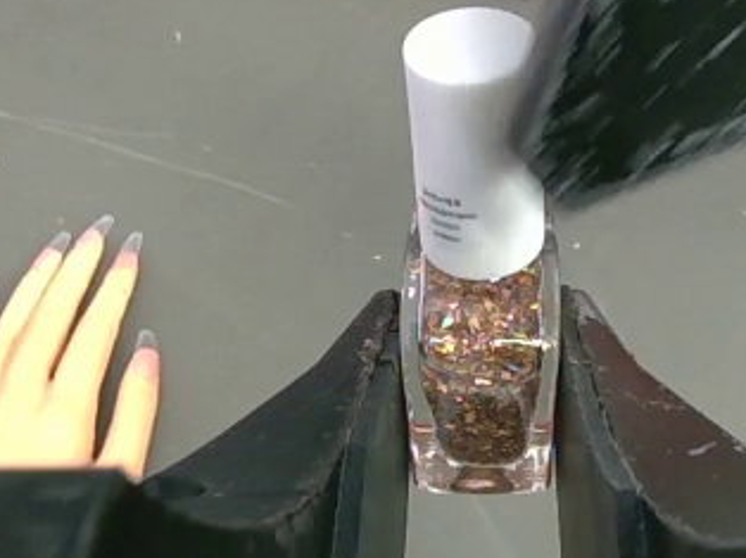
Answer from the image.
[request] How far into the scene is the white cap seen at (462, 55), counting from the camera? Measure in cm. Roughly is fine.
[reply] 10 cm
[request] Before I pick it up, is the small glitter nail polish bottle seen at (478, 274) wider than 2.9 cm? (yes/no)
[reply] no
